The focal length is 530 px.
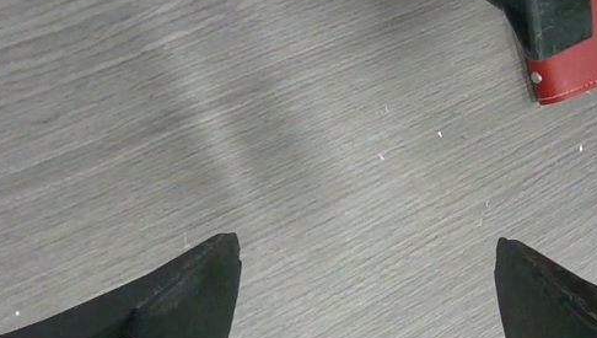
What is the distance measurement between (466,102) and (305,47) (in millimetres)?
91

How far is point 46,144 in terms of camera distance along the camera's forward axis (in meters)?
0.234

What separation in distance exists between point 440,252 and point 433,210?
24mm

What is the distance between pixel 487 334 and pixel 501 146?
0.363 ft

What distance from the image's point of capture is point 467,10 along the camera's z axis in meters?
0.268

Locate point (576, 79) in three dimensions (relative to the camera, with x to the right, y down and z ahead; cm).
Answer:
(14.7, -4.8, 26.3)

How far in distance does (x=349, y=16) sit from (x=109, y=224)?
0.144m

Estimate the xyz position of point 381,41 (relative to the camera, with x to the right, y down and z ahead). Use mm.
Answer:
(41, -63, 260)

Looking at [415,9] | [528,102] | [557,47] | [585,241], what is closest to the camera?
[557,47]

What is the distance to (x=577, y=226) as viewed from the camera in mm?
302

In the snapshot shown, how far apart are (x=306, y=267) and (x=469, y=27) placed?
15.0cm

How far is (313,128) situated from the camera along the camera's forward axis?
25.8 centimetres

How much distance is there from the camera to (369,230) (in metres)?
0.271

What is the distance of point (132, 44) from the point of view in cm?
23.6

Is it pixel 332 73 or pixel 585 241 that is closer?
pixel 332 73

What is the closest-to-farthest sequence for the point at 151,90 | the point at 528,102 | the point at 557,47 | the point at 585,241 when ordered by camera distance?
the point at 557,47 → the point at 151,90 → the point at 528,102 → the point at 585,241

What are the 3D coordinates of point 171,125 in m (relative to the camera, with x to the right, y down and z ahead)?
(-0.055, -0.019, 0.244)

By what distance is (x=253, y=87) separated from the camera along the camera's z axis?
0.249m

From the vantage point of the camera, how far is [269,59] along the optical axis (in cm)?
24.9

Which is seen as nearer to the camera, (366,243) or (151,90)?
(151,90)

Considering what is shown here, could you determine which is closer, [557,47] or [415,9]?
[557,47]

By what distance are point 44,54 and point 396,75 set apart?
0.505ft

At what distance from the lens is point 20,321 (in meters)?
0.241
